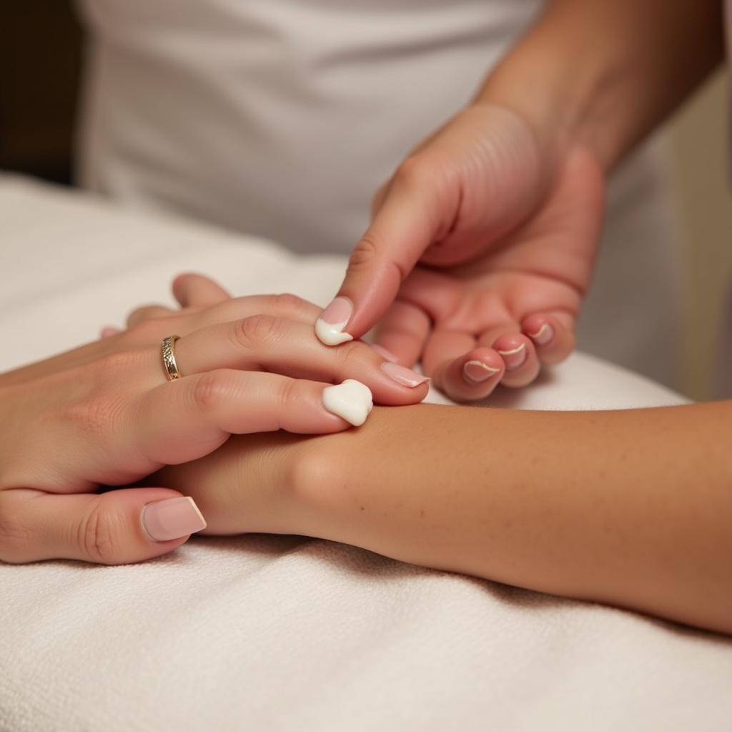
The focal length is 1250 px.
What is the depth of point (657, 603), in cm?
28.3
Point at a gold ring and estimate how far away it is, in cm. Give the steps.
Position in the image: (170, 358)
Edges: (168, 336), (172, 380)
Span in the image = √((172 - 168)² + (380 - 336)²) = 44 px
Actual span ≈ 1.2 cm
Distance from the camera = focal length · actual span / span in the image = 1250 · 1.2 / 44 = 34.1 cm
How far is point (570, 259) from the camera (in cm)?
41.2
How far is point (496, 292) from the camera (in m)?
0.404
